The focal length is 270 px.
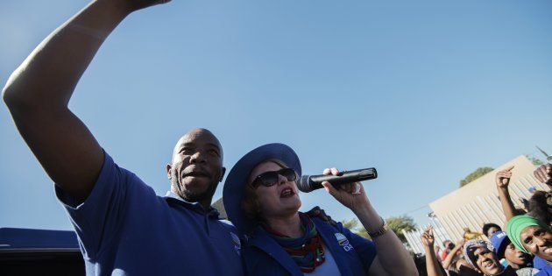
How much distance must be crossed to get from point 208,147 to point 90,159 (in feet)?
5.01

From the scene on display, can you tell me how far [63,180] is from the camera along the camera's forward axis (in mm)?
1188

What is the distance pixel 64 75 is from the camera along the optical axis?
1079 mm

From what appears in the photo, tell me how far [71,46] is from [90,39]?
8 cm

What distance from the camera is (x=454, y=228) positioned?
18453mm

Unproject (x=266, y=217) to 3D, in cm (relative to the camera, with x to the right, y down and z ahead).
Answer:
(-9, 74, 247)

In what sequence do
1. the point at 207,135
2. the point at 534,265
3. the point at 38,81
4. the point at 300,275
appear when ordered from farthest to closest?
the point at 534,265 > the point at 207,135 > the point at 300,275 > the point at 38,81

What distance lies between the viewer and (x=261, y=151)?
2.73 m

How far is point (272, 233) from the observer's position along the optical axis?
229 cm

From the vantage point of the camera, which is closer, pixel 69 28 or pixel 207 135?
pixel 69 28

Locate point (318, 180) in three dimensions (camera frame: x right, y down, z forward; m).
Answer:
(0.36, 0.36, 2.23)

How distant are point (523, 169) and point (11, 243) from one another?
75.1 feet

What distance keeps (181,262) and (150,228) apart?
0.27 metres

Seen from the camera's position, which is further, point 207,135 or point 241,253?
point 207,135

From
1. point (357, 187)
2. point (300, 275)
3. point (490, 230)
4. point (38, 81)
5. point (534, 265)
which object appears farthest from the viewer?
point (490, 230)

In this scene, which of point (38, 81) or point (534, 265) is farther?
point (534, 265)

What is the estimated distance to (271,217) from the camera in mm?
2416

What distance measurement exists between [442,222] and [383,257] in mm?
21087

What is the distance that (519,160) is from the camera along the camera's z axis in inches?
677

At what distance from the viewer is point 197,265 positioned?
156cm

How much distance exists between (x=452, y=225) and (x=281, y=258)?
70.2 ft

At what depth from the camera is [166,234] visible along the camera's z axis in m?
1.60

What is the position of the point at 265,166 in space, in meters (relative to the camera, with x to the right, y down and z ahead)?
(-0.11, 0.29, 2.63)
